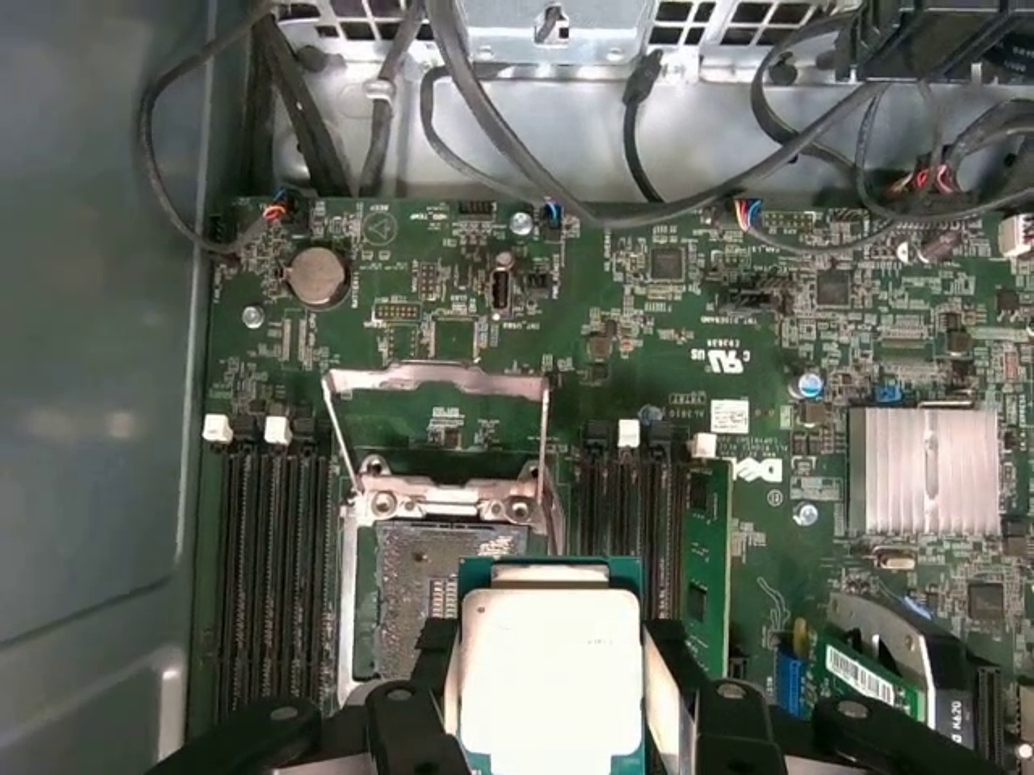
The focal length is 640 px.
> Which side of the finned heat sink seen at [921, 467] is the cpu cover seen at [438, 381] on in the image, left or right?
left
> Looking at this image, is the finned heat sink seen at [921, 467] too wide for a gripper whose fingers open to 0.1m?
no
